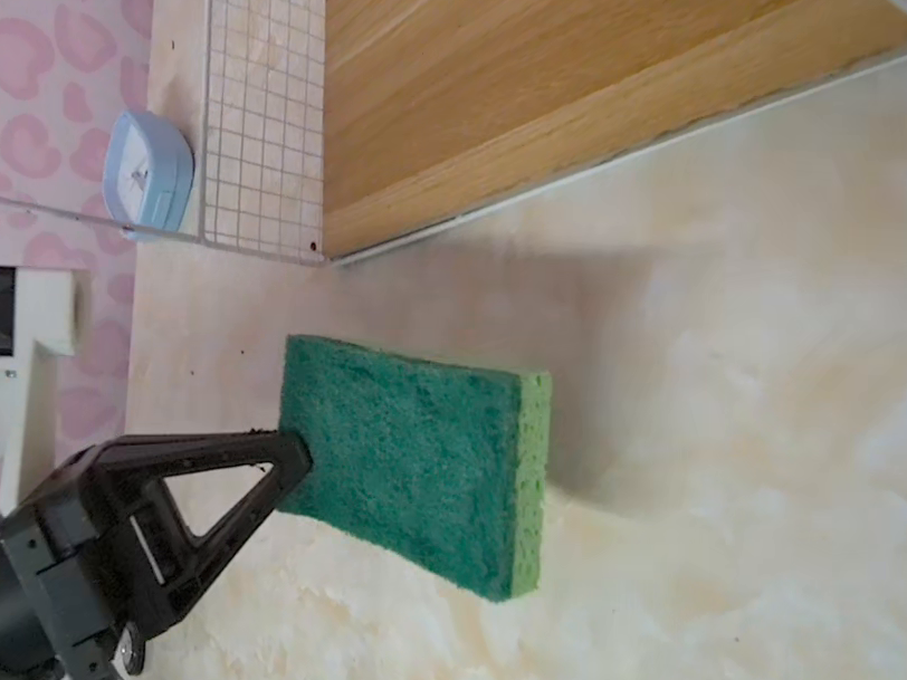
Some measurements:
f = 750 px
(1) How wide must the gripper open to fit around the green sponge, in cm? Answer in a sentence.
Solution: It measures about 6.6 cm.
